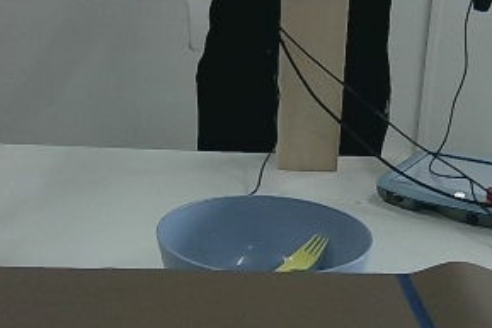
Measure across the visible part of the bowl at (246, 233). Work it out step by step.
True size ≈ 19.6 cm
Edges: (157, 233), (370, 233)
Size in the image = 370 - 157 = 213 px
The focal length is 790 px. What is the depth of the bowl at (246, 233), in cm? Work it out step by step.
Distance from the camera = focal length * true size / size in the image = 790 * 19.6 / 213 = 72.7 cm
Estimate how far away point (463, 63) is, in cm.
254.0
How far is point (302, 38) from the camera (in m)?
1.158
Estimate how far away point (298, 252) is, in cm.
78.7
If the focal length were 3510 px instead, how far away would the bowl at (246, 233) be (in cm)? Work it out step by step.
Distance from the camera = focal length * true size / size in the image = 3510 * 19.6 / 213 = 323.0 cm
